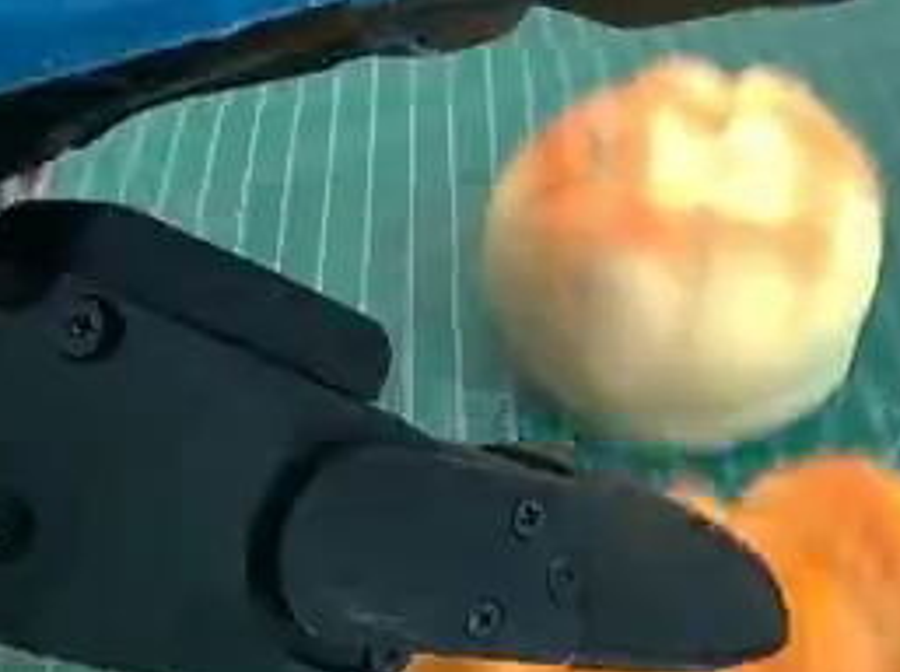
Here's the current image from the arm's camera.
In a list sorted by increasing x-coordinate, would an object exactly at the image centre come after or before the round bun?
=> before
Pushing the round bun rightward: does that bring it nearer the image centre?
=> no
